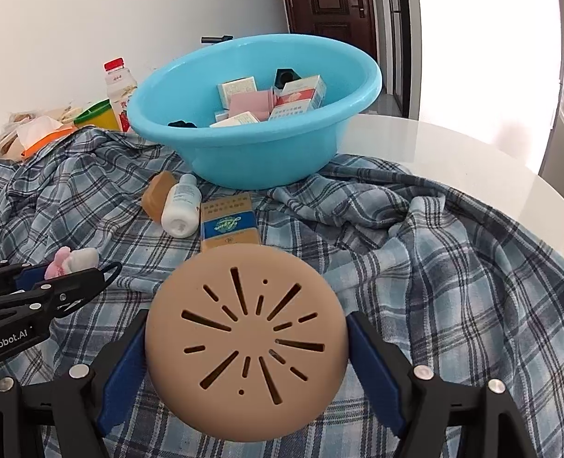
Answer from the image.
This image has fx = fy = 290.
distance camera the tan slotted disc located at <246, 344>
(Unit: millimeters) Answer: 95 mm
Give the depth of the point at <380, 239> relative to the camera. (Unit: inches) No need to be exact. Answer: 10 in
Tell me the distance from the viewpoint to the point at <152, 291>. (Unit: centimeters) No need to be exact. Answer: 21 cm
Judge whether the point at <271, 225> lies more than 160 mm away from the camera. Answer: Yes
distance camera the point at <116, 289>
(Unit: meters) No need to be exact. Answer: 0.24 m
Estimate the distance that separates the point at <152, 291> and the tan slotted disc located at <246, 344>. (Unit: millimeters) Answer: 152 mm
